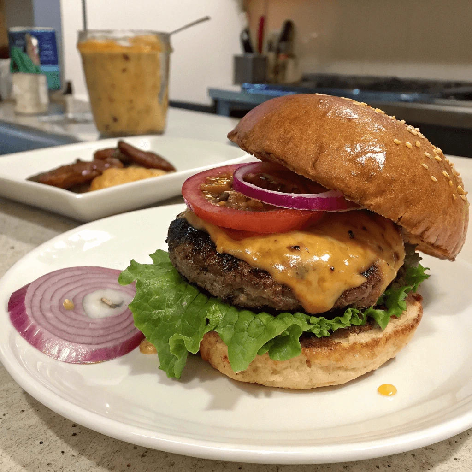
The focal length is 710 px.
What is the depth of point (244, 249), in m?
0.317
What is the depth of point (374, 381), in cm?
31.8
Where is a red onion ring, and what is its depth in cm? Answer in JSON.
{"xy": [75, 321], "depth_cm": 32.7}
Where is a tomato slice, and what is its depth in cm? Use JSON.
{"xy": [241, 216], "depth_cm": 31.6}
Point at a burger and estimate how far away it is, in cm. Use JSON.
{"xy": [301, 247], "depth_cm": 31.2}
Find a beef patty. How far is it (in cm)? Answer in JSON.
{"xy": [247, 276], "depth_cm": 31.6}
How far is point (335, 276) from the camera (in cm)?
30.9
